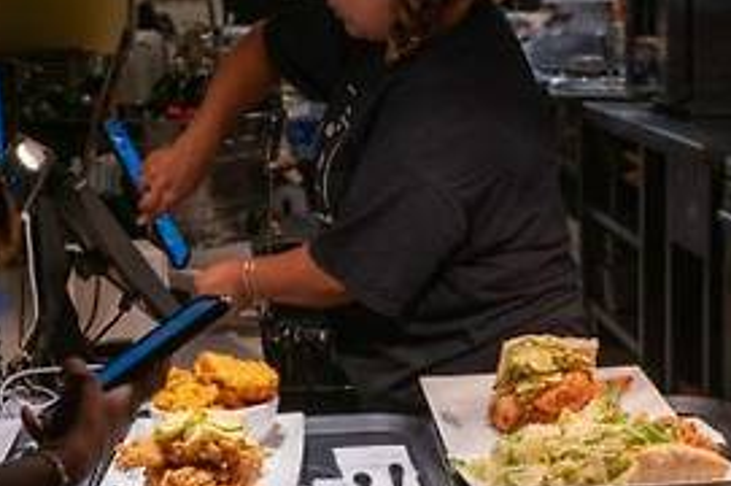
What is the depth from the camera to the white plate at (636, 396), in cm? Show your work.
Opposite edges: (433, 422), (647, 375)
True size across the line of sight ≈ 28.9 cm
Size in the image = √((647 - 433)² + (422 - 375)²) = 219 px
Focal length ≈ 1860 px
Distance from the camera = focal length · true size / size in the image = 1860 · 28.9 / 219 = 245.5 cm
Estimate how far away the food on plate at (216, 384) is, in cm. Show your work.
Opposite edges: (153, 399), (278, 396)
True size across the line of sight ≈ 15.7 cm
Size in the image = √((278 - 153)² + (399 - 396)²) = 125 px
Distance from the camera = focal length · true size / size in the image = 1860 · 15.7 / 125 = 233.6 cm
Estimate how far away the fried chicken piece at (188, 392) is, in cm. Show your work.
Opposite edges: (152, 395), (217, 395)
True size across the line of sight ≈ 8.1 cm
Size in the image = 217 - 152 = 65 px
Distance from the camera = focal length · true size / size in the image = 1860 · 8.1 / 65 = 231.8 cm
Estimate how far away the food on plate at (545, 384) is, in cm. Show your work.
Opposite edges: (492, 385), (600, 385)
True size across the line of sight ≈ 13.7 cm
Size in the image = 600 - 492 = 108 px
Distance from the camera = focal length · true size / size in the image = 1860 · 13.7 / 108 = 235.9 cm
